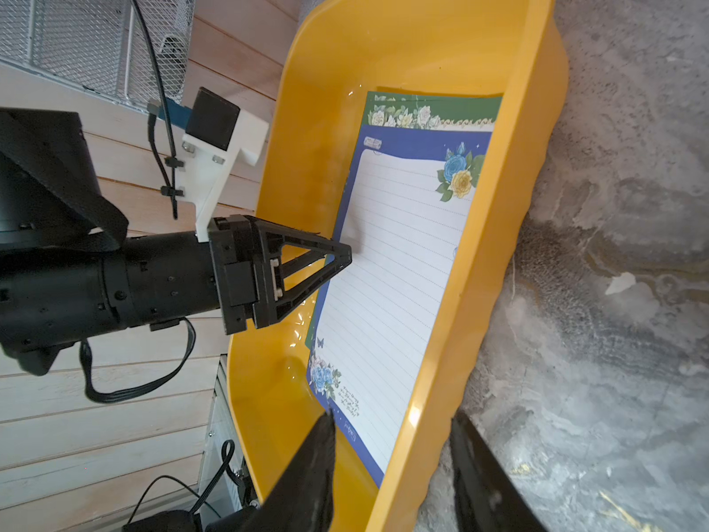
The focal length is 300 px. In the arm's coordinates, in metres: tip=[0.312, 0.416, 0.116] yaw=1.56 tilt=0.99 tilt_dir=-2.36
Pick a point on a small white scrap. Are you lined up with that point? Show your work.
Small white scrap: pixel (625, 279)
Spot straight below the gripper: (529, 385)
Gap right in the image ≈ 0.046 m
Gap up in the image ≈ 0.050 m
Image right, in the arm's axes = (cos(yaw), sin(yaw)) = (cos(1.56), sin(1.56)) = (0.011, 1.000)
Image up, in the arm's axes = (-sin(yaw), cos(yaw)) = (-1.000, 0.011)
Move = gap right * image right + gap up * image up = 0.046 * (0.011, 1.000) + 0.050 * (-1.000, 0.011) = (-0.049, 0.047) m
New position = tip + move = (0.312, 0.416) + (-0.049, 0.047) = (0.263, 0.463) m
Length of the move = sqrt((-0.049)^2 + 0.047^2) = 0.068 m
Lined up (within 0.02 m)? 0.068 >= 0.02, so no
